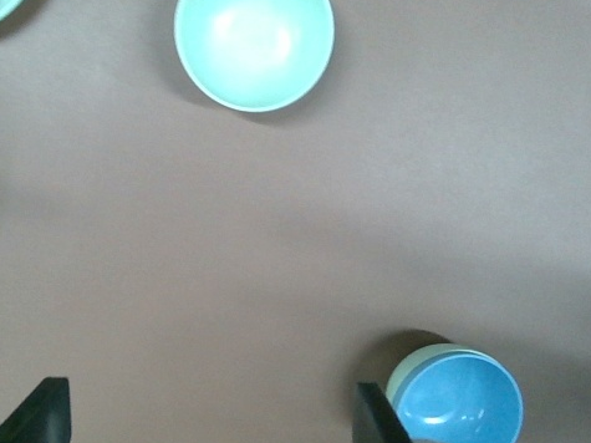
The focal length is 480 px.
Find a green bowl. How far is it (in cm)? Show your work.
Position in the image: (254, 14)
Opposite edges: (174, 28), (334, 28)
Span in the image = 334 - 174 = 160 px
Physical span ≈ 13.8 cm
Depth = focal length × physical span / span in the image = 480 × 13.8 / 160 = 41.4 cm
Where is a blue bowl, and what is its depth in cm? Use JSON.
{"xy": [458, 400], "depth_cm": 52.2}
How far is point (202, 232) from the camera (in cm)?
49.8
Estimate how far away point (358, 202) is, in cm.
50.0
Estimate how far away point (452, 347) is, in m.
0.492
